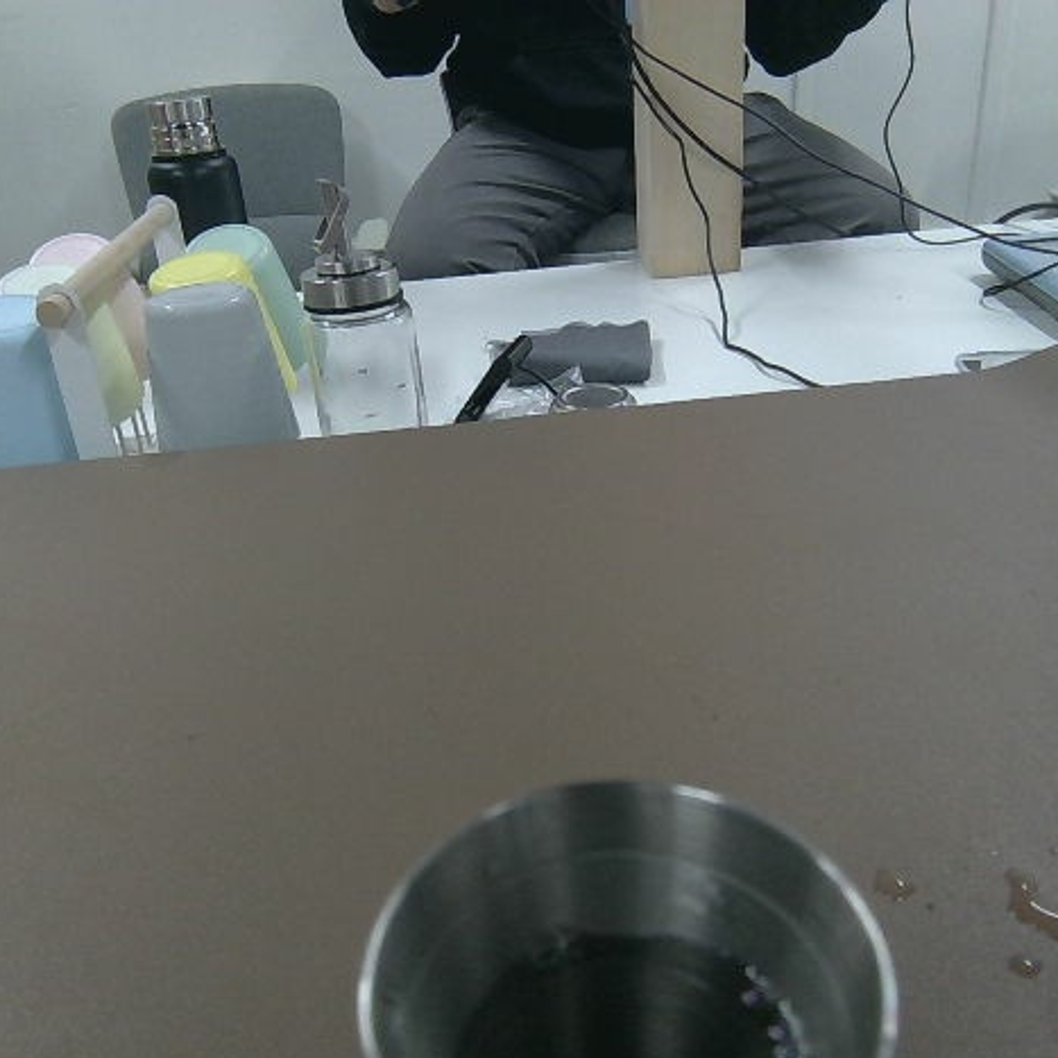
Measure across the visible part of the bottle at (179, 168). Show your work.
True span ~ 6.3 cm
Edge pixels: (148, 178), (228, 153)
Apparent span = sqrt((228 - 148)**2 + (178 - 153)**2) = 84 px
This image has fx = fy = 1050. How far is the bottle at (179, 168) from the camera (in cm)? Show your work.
Depth = focal length * true span / apparent span = 1050 * 6.3 / 84 = 78.8 cm
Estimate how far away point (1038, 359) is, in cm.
51.1
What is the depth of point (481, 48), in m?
1.326
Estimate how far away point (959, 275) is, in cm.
101.4
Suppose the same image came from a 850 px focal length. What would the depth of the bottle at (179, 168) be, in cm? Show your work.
Depth = focal length * true span / apparent span = 850 * 6.3 / 84 = 63.8 cm
